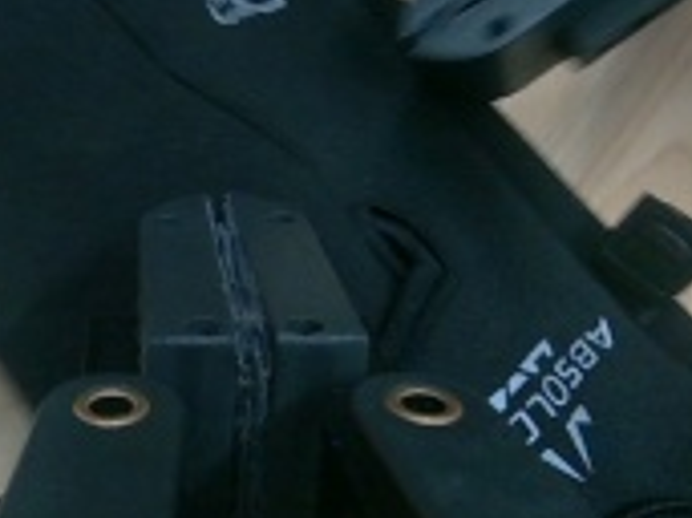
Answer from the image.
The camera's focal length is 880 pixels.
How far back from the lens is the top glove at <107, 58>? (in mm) Roughly 120 millimeters.
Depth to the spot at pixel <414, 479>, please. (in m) The spot at pixel <414, 479> sits about 0.067 meters away.
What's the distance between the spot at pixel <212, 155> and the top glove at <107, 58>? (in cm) It's about 2.0 centimeters.
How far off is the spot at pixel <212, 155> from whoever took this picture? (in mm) 120 millimeters or so.
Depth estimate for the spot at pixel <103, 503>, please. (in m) Estimated at 0.062 meters.
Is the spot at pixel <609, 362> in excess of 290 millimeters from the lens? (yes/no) no
